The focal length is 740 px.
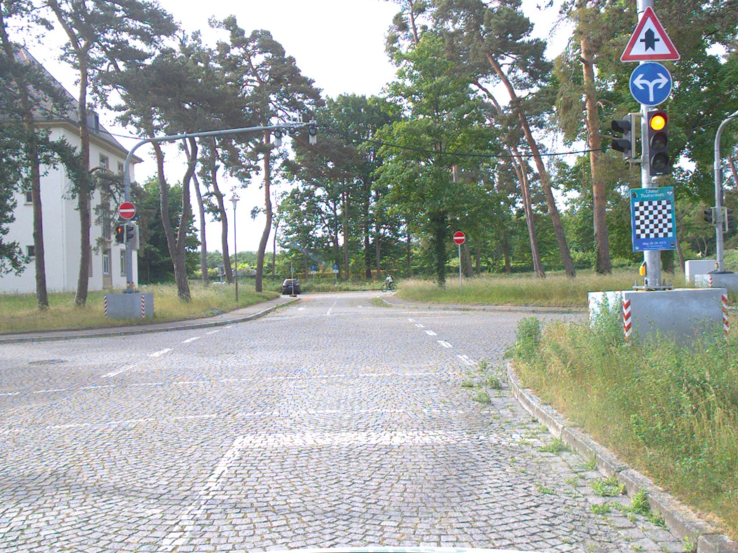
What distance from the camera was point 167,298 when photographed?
122 feet

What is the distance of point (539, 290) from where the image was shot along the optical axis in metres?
31.9

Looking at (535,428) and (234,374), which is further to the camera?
(234,374)

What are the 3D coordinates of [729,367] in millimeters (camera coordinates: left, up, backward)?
(-3346, -804, -6921)

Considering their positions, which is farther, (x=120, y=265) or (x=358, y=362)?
(x=120, y=265)

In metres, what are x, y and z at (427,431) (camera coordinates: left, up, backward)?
(-0.58, -1.46, -7.36)

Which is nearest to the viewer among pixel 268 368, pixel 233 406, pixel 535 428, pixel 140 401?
pixel 535 428

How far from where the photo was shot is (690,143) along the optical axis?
1561 inches

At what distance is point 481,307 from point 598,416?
25.2m

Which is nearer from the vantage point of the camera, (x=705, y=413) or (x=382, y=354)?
(x=705, y=413)

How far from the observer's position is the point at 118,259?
6128cm

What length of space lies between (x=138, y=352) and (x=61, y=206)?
37702 mm

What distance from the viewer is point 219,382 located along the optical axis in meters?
11.1

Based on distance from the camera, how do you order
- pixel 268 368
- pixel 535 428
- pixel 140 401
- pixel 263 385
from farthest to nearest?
pixel 268 368
pixel 263 385
pixel 140 401
pixel 535 428

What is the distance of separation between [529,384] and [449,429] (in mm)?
2016

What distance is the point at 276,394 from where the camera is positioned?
969cm

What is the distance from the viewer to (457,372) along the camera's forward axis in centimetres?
1142

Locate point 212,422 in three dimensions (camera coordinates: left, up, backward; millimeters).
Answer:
(1689, -1509, -8054)

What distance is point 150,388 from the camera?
11.0 metres

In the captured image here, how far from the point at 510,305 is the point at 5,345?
19.9 m

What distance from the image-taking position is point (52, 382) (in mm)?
12226

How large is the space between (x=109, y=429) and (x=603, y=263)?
29898 millimetres

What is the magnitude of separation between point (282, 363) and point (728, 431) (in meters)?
8.78
